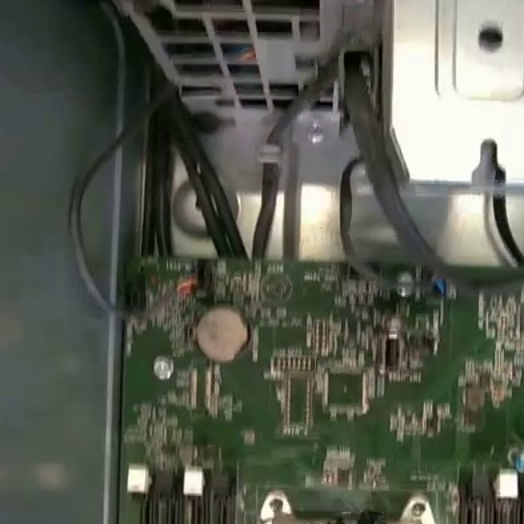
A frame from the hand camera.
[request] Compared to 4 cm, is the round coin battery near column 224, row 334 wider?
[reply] no
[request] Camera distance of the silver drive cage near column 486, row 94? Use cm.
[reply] The depth is 12.9 cm.
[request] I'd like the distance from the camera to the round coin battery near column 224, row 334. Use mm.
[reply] 205 mm from the camera.
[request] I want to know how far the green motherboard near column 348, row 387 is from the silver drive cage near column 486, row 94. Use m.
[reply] The distance is about 0.119 m.
